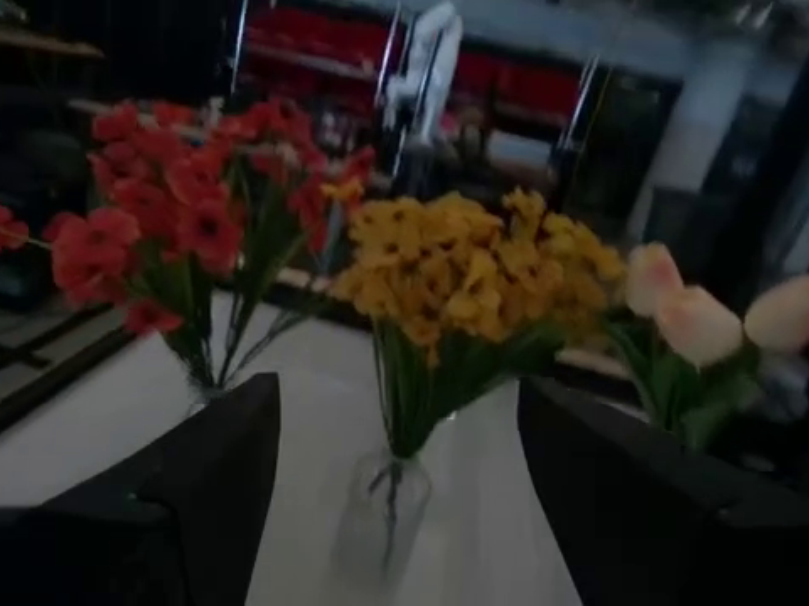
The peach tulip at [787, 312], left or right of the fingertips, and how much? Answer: It comes to 21.7 cm to the right.
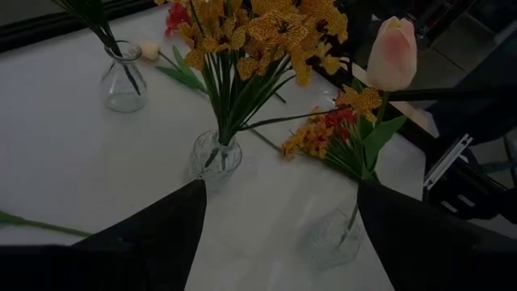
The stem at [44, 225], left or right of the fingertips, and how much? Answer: It comes to 24.8 cm to the left.
